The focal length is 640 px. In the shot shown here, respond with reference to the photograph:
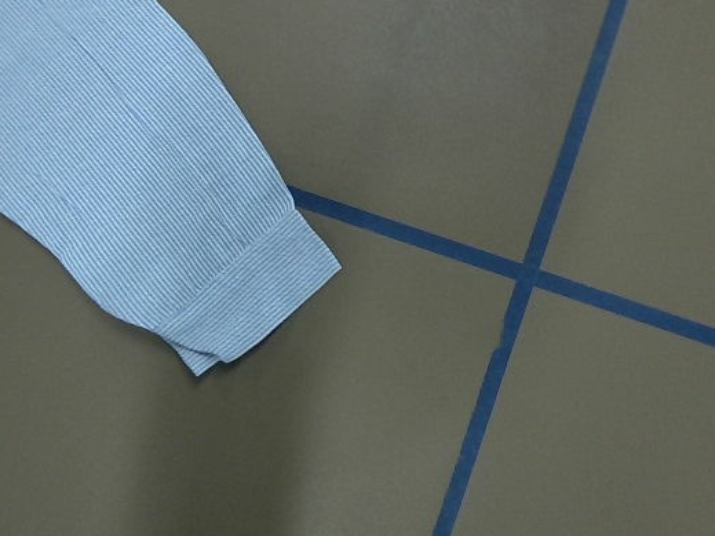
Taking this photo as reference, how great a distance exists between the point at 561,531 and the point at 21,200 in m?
0.36

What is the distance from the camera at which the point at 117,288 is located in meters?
0.35

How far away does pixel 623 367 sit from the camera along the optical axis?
36.8 cm

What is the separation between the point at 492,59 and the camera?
36.8cm

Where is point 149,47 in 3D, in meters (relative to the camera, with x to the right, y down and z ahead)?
(-0.122, -0.129, 0.365)

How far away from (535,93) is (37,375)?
33.0 cm

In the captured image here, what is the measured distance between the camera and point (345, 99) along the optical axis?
1.206 ft

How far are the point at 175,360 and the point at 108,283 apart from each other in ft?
0.19

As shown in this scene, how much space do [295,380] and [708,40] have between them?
12.10 inches

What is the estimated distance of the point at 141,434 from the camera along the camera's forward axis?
1.196 ft

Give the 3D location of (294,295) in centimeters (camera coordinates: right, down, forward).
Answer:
(-3.6, 1.6, 36.2)

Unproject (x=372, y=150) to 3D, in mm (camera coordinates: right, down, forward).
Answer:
(9, -68, 367)

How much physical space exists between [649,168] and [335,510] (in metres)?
0.26

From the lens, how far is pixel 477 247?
367mm

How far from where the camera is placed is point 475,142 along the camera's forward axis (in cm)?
36.8

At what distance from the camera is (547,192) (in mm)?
368

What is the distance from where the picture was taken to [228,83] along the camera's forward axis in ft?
1.21

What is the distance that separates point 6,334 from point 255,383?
14.8 centimetres
